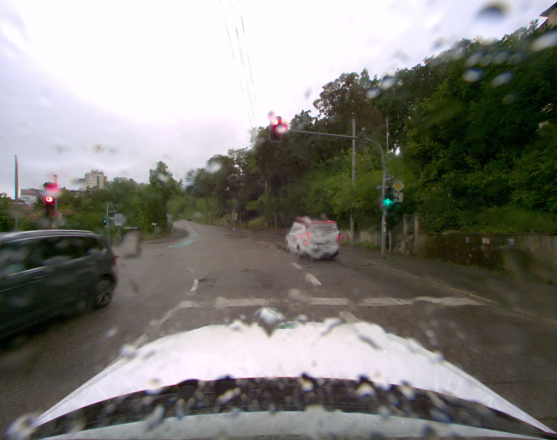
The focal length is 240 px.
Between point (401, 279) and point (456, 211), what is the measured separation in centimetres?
447

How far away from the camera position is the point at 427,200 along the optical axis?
10712mm

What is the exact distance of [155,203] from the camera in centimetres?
3551

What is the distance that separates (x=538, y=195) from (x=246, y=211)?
49333 mm

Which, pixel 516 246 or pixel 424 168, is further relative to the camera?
pixel 424 168

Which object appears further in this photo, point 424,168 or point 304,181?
point 304,181

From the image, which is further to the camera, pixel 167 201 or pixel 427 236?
pixel 167 201

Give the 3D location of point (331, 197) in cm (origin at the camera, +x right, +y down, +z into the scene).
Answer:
(454, -193, 2121)

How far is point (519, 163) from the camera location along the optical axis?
285 inches

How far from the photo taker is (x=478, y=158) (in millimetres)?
9958

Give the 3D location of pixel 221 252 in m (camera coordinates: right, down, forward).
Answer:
(-3.97, 2.18, 16.46)

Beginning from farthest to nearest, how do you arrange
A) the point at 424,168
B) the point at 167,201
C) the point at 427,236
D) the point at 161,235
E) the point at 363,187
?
the point at 167,201 → the point at 161,235 → the point at 363,187 → the point at 424,168 → the point at 427,236

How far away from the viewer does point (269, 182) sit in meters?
36.9

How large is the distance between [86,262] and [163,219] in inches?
1497

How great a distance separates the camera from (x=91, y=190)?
2979 inches

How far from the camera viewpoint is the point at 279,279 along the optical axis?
7515 millimetres

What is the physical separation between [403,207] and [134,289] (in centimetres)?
1409

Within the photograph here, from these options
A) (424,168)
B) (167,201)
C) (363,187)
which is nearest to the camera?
(424,168)

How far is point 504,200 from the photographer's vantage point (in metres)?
8.05

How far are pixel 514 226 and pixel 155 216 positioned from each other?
3752cm

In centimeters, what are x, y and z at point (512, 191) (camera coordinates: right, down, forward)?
(718, -87, 765)

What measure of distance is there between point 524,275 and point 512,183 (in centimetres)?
277

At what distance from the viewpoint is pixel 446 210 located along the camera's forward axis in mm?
9908
